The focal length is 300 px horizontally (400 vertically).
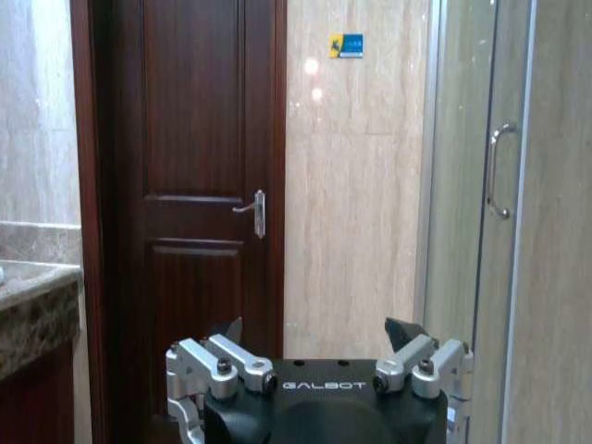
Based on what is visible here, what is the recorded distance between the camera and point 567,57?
1.087m

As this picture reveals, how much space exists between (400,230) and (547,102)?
63.0 centimetres

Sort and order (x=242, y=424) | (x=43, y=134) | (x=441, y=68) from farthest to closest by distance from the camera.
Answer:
(x=43, y=134)
(x=441, y=68)
(x=242, y=424)

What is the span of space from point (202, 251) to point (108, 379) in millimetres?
587

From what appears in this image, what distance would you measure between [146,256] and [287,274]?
2.108ft

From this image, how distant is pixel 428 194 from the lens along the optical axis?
3.630ft

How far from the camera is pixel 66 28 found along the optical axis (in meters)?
1.176

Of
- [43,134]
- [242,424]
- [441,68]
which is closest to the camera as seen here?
[242,424]

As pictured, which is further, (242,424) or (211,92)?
(211,92)

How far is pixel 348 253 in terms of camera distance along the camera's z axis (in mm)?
1173

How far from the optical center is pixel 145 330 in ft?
4.470

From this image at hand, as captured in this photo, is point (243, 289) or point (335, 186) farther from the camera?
point (243, 289)

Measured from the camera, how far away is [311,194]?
1.165 m

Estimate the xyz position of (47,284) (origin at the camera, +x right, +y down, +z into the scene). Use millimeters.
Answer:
(-897, 158, 1064)

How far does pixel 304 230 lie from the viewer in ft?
3.862

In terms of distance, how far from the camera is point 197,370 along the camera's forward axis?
14.0 cm

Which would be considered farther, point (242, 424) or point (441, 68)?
point (441, 68)

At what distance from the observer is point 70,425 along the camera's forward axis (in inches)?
51.53

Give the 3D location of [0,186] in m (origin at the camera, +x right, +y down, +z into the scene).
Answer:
(-1.223, -0.118, 1.228)

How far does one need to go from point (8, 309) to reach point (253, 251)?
2.658 feet

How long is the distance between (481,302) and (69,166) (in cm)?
149.9

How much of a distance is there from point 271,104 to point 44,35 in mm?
920

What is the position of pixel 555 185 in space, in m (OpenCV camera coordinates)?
(0.952, -0.111, 1.122)
